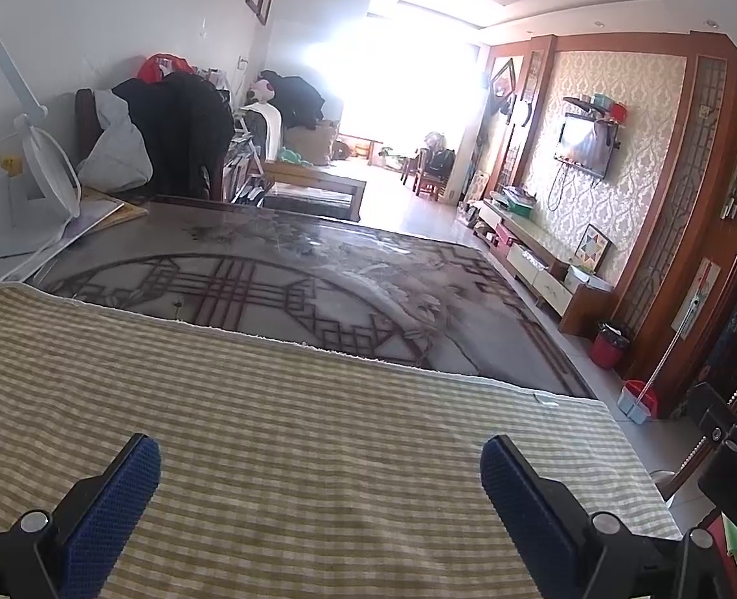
- Check whether the camera can see a checked cloth. Format: JSON
- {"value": true}
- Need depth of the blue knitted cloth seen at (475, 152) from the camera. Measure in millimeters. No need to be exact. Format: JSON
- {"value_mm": null}
